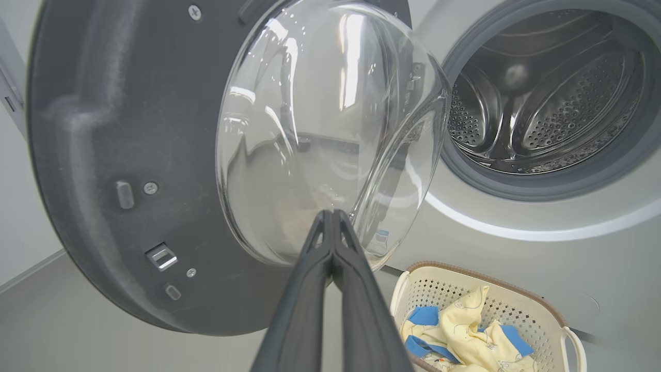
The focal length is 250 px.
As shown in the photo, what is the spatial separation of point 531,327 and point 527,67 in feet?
1.976

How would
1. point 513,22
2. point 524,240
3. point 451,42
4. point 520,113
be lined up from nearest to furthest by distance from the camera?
point 513,22 → point 451,42 → point 524,240 → point 520,113

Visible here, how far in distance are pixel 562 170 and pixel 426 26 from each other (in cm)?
33.7

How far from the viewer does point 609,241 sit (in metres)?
0.407

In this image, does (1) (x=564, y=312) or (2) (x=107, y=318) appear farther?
(2) (x=107, y=318)

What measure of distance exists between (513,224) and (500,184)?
0.298 ft

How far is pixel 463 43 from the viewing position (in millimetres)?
390

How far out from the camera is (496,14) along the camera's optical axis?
0.354 meters

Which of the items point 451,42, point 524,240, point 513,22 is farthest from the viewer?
point 524,240

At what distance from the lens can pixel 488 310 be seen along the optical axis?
0.535 metres

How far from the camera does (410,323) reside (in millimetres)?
560

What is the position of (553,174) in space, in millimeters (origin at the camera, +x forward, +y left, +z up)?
(433, -395, 14)

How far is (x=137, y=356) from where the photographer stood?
53.0 cm

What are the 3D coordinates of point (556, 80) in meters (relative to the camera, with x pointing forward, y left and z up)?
(0.610, -0.570, 0.255)

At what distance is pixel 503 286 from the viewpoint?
50.2cm

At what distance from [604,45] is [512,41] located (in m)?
0.196

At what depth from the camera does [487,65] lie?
0.636 metres

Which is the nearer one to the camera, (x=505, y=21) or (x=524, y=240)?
(x=505, y=21)

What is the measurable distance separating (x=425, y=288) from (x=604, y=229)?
0.342 metres

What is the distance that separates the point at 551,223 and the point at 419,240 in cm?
25.4

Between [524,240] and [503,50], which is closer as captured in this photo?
[524,240]

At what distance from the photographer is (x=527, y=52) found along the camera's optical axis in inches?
23.43

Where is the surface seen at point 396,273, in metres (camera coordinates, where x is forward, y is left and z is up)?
(0.687, -0.182, -0.248)
